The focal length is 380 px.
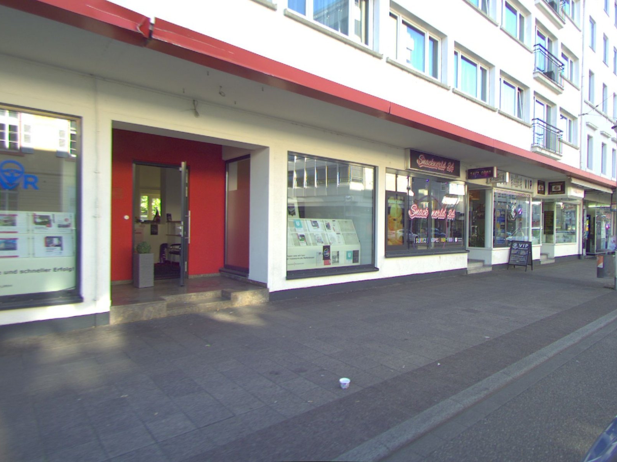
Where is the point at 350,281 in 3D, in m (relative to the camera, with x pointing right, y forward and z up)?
(0.93, 8.43, -1.08)

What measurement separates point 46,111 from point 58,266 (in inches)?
76.0

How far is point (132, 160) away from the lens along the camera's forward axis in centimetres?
744

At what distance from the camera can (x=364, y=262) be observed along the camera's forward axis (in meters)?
9.43

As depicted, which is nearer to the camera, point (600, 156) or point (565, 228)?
point (565, 228)

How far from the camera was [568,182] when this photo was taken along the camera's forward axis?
1398cm

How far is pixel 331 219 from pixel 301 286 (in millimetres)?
2071

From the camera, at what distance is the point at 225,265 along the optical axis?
342 inches

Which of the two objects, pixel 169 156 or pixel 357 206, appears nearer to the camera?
pixel 169 156

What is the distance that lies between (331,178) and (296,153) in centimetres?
298

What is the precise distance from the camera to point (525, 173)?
13936 mm

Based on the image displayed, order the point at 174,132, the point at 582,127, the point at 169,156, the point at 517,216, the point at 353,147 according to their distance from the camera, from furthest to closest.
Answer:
the point at 582,127
the point at 517,216
the point at 353,147
the point at 169,156
the point at 174,132

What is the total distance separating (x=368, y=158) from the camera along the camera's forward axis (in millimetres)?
8730

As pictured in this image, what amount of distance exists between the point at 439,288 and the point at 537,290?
7.72 ft

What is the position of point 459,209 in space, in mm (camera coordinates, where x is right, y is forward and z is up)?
(4539, 11356, 634)

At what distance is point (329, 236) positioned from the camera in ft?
28.9

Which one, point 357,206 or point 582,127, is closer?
point 357,206

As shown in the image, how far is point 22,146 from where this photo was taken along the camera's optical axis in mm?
9005

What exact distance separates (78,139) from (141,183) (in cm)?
1057

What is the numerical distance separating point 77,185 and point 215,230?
140 inches

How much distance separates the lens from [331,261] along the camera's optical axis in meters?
8.70

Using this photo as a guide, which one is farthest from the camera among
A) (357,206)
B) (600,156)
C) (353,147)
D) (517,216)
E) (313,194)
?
(600,156)

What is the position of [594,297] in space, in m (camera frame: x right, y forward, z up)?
(6.17, 8.07, -1.39)
